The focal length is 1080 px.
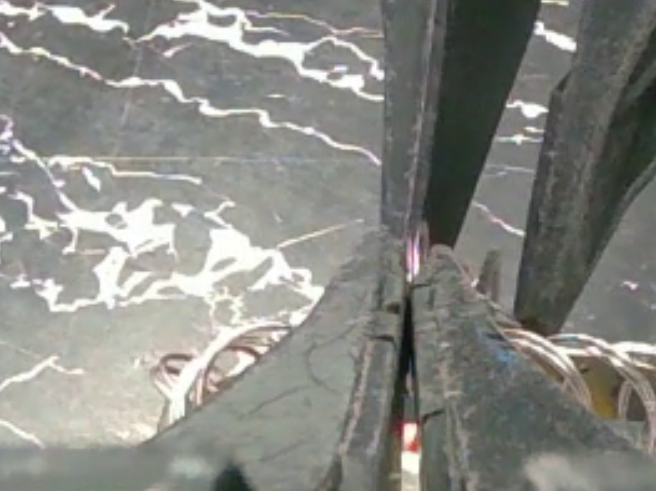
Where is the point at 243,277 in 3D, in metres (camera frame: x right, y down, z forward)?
(-0.027, 0.010, 0.357)

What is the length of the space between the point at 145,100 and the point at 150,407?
0.131 m

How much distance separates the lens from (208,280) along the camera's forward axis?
358mm

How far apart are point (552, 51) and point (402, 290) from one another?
307mm

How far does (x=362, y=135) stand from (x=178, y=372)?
0.366 feet

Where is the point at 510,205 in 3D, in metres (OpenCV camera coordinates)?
(0.063, -0.014, 0.368)

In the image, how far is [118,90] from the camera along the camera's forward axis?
0.415 m

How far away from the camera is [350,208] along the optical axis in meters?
0.371

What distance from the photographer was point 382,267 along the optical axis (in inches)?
5.13

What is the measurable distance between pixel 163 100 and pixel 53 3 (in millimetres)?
80

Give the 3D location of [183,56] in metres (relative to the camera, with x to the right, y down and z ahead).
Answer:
(-0.056, -0.075, 0.424)

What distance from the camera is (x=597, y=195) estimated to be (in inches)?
5.94

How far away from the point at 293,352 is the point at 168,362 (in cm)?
24.2

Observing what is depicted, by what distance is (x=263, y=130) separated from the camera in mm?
397

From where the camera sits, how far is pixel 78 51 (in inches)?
16.99

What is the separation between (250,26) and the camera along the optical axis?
43.3 cm

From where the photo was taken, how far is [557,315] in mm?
159
